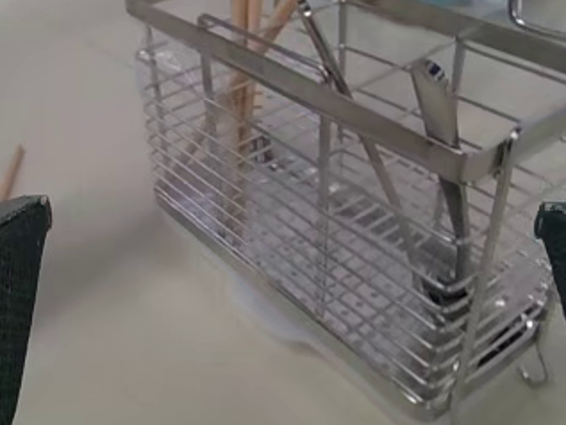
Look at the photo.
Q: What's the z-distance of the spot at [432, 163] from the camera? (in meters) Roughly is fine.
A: roughly 0.22 m
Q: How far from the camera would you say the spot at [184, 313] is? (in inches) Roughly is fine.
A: roughly 14 in
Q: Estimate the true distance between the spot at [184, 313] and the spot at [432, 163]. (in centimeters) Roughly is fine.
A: roughly 17 cm
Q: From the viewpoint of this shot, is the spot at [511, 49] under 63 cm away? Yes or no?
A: yes
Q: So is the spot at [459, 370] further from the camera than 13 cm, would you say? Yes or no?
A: yes
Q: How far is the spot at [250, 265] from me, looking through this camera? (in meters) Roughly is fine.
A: roughly 0.36 m
